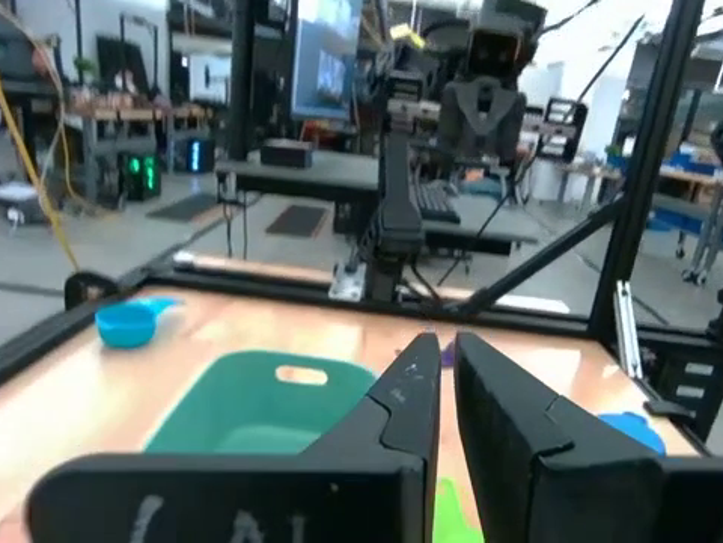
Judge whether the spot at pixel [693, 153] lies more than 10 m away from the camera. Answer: no
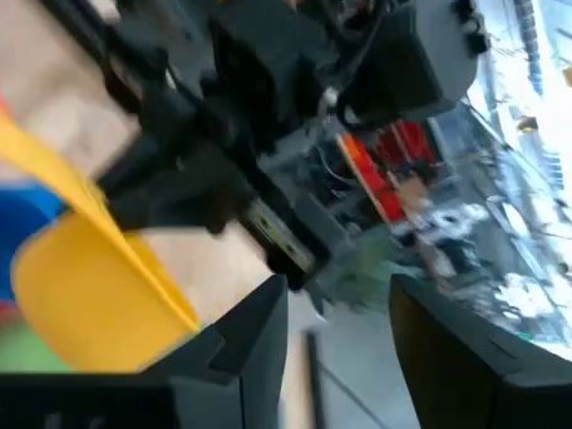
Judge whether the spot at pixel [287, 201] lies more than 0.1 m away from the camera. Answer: yes
